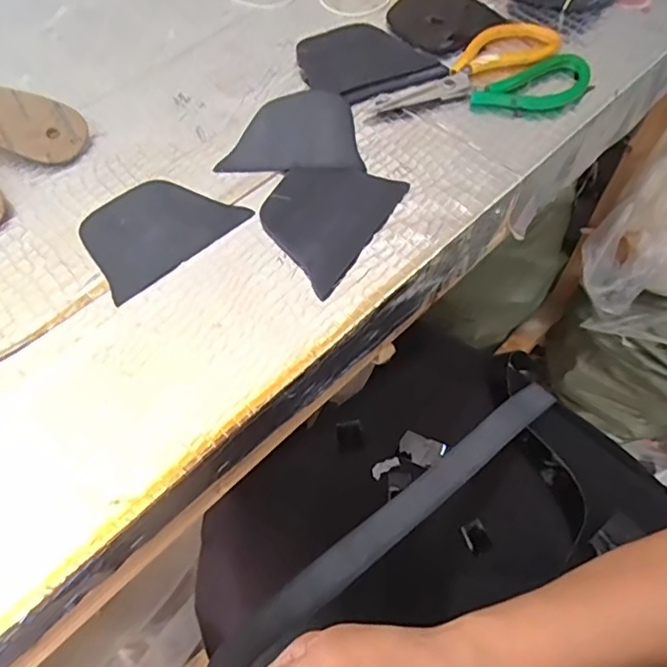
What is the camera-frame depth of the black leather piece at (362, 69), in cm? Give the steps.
Opposite edges: (296, 46), (447, 73)
Physical span across the line of sight ≈ 13.9 cm
Span in the image = √((447 - 296)² + (73 - 46)²) = 153 px
Focal length ≈ 580 px
Distance from the camera = focal length · physical span / span in the image = 580 · 13.9 / 153 = 52.7 cm
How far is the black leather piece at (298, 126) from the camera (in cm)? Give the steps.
Opposite edges: (214, 168), (365, 167)
Physical span across the line of sight ≈ 12.6 cm
Span in the image = √((365 - 214)² + (168 - 167)²) = 151 px
Distance from the camera = focal length · physical span / span in the image = 580 · 12.6 / 151 = 48.4 cm
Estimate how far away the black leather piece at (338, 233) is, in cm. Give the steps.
Opposite edges: (405, 182), (318, 297)
Physical span across the line of sight ≈ 11.0 cm
Span in the image = √((405 - 318)² + (297 - 182)²) = 144 px
Distance from the camera = focal length · physical span / span in the image = 580 · 11.0 / 144 = 44.3 cm
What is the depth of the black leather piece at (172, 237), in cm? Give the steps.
Opposite edges: (114, 305), (254, 211)
Physical span across the line of sight ≈ 12.7 cm
Span in the image = √((254 - 114)² + (305 - 211)²) = 169 px
Distance from the camera = focal length · physical span / span in the image = 580 · 12.7 / 169 = 43.6 cm
